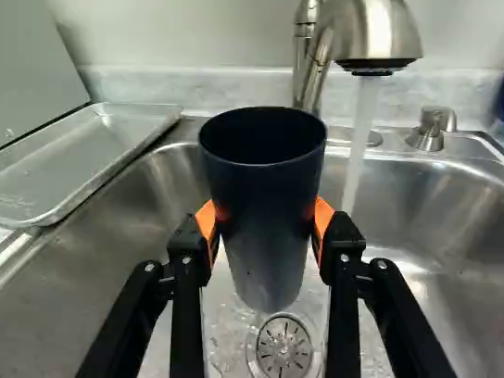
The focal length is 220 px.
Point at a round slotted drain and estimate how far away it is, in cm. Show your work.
Position in the image: (284, 346)
Edge pixels: (256, 346), (311, 346)
Apparent span = 311 - 256 = 55 px
Actual span ≈ 8.6 cm
Distance from the camera = focal length * actual span / apparent span = 220 * 8.6 / 55 = 34.4 cm
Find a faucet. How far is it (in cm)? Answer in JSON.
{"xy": [362, 28], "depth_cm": 13.1}
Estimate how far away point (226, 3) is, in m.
0.399
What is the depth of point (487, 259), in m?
0.285
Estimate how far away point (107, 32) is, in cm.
47.0
